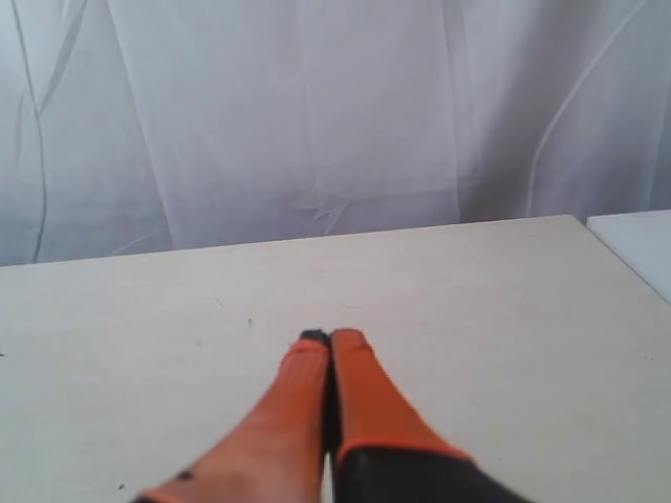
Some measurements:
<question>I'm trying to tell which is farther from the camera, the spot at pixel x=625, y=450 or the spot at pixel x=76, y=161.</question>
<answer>Farther: the spot at pixel x=76, y=161</answer>
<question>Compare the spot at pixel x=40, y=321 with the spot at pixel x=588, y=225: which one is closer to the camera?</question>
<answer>the spot at pixel x=40, y=321</answer>
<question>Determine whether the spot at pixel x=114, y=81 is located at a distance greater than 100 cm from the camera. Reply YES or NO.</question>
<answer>NO.</answer>
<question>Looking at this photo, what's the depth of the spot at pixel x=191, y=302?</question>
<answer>The depth is 61.4 cm.</answer>
